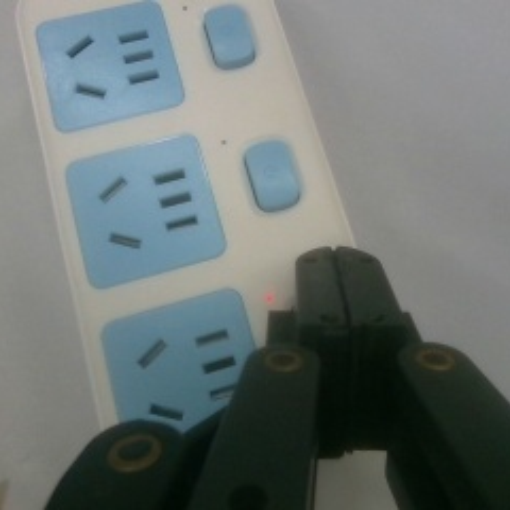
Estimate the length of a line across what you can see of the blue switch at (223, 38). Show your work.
Physical size ≈ 1.1 cm
Edges: (208, 42), (249, 32)
Apparent size = √((249 − 208)² + (42 − 32)²) = 42 px
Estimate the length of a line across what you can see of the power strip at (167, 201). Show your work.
Physical size ≈ 6.9 cm
Edges: (57, 225), (327, 167)
Apparent size = √((327 − 57)² + (225 − 167)²) = 276 px
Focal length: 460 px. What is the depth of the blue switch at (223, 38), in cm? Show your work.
Distance = focal length × physical size ÷ apparent size = 460 × 1.1 ÷ 42 = 12.0 cm
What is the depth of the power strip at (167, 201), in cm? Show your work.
Distance = focal length × physical size ÷ apparent size = 460 × 6.9 ÷ 276 = 11.5 cm
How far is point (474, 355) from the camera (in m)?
0.14
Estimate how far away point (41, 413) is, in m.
0.13
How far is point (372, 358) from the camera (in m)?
0.08
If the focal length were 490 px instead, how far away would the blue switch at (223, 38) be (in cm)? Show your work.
Distance = focal length × physical size ÷ apparent size = 490 × 1.1 ÷ 42 = 12.8 cm
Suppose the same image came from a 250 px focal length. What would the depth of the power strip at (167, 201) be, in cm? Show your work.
Distance = focal length × physical size ÷ apparent size = 250 × 6.9 ÷ 276 = 6.2 cm
